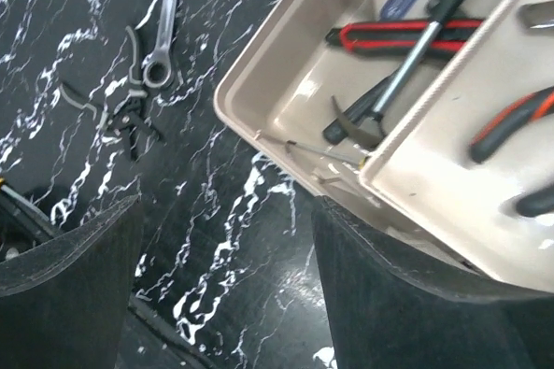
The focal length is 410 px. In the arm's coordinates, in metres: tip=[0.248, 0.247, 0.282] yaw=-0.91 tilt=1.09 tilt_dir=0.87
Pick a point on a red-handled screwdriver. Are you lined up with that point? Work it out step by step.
Red-handled screwdriver: pixel (406, 35)
Where the gripper would land, going straight down: (325, 212)
Offset right in the image ~ 0.085 m
Offset up in the image ~ 0.154 m
Image right, in the arm's axes = (cos(yaw), sin(yaw)) = (cos(-0.91), sin(-0.91)) = (0.614, -0.790)
Image up, in the arm's axes = (-sin(yaw), cos(yaw)) = (0.790, 0.614)
Move = offset right * image right + offset up * image up = 0.085 * (0.614, -0.790) + 0.154 * (0.790, 0.614) = (0.174, 0.027) m
Target = tip + move = (0.248, 0.247) + (0.174, 0.027) = (0.422, 0.274) m
Distance to move = sqrt(0.174**2 + 0.027**2) = 0.176 m
Lined up (within 0.02 m)? 0.176 >= 0.02, so no
